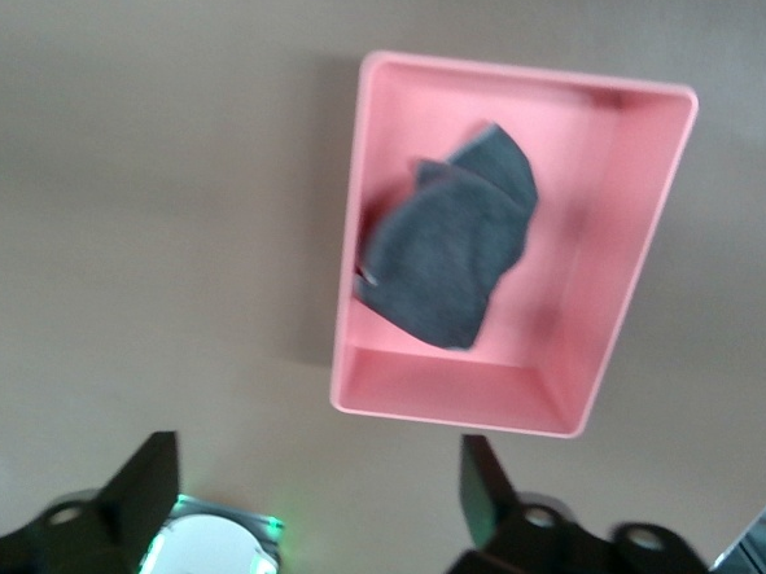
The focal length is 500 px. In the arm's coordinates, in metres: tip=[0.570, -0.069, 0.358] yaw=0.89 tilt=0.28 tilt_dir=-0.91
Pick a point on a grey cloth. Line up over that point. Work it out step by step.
Grey cloth: pixel (437, 255)
Going straight down, the gripper lands at: (366, 188)
Gap right in the picture ≈ 0.070 m
Gap up in the picture ≈ -0.061 m
Picture right, in the arm's axes = (cos(yaw), sin(yaw)) = (cos(0.89), sin(0.89)) = (0.629, 0.777)
Picture up, in the arm's axes = (-sin(yaw), cos(yaw)) = (-0.777, 0.629)
Move = gap right × picture right + gap up × picture up = 0.070 × (0.629, 0.777) + (-0.061) × (-0.777, 0.629) = (0.091, 0.016) m
Target = tip + move = (0.570, -0.069) + (0.091, 0.016) = (0.661, -0.053) m
Length of the move = √(0.091² + 0.016²) = 0.092 m
Lined up to begin with (within 0.02 m)? 0.092 ≥ 0.02, so no
